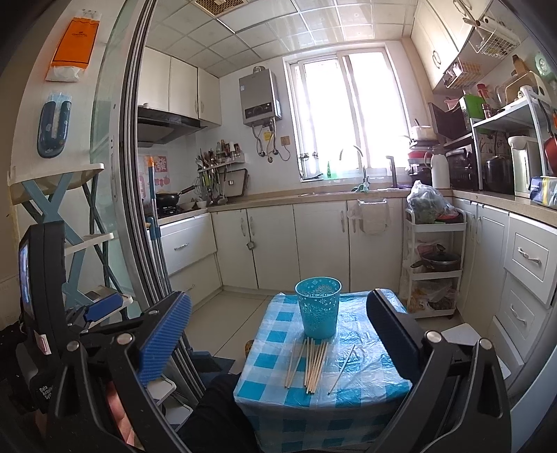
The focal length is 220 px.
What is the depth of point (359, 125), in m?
1.694
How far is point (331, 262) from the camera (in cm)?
145.0
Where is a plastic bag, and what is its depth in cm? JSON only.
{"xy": [426, 200], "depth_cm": 90.9}
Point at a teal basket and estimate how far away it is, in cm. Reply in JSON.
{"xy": [312, 304], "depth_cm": 54.7}
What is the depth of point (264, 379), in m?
0.437
